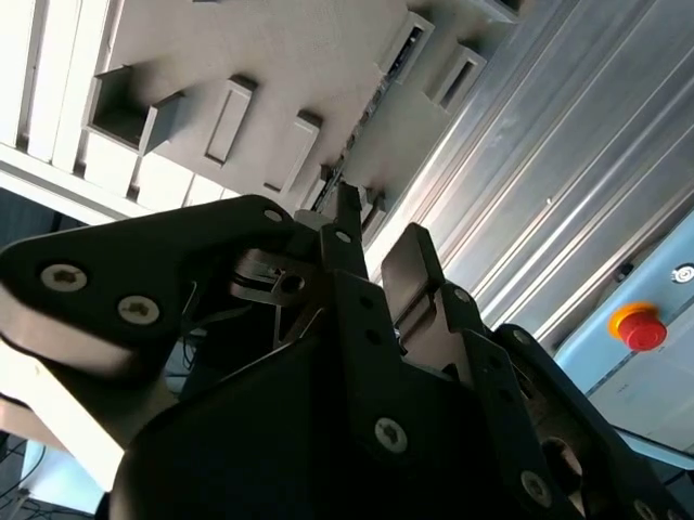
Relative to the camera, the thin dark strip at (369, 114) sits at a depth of 28 cm.
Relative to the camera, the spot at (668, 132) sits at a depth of 29 cm.
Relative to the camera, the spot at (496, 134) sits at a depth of 29 cm.
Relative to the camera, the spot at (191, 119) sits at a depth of 29 cm.
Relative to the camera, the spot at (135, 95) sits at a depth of 28 cm.
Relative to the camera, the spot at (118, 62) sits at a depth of 27 cm.
